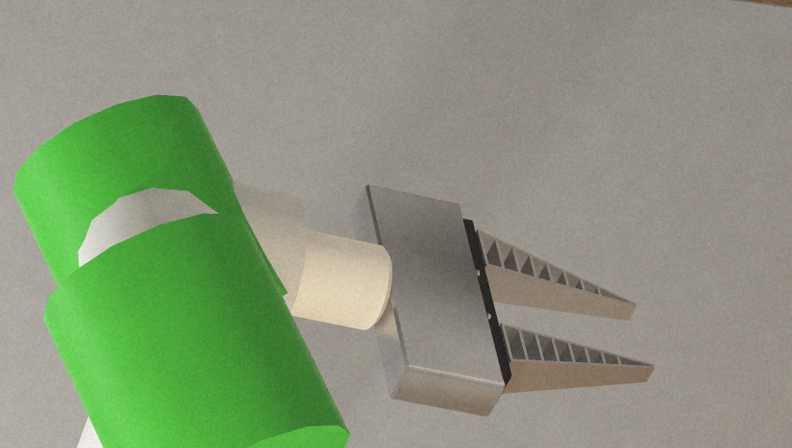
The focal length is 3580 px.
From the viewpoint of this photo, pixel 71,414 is 7.5 feet away.
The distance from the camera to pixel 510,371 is 6.0 feet.
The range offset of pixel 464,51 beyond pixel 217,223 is 2.4 feet.
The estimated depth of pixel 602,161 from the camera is 7.6 feet.
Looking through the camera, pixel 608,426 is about 7.4 feet away.
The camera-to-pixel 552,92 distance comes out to 7.7 feet.
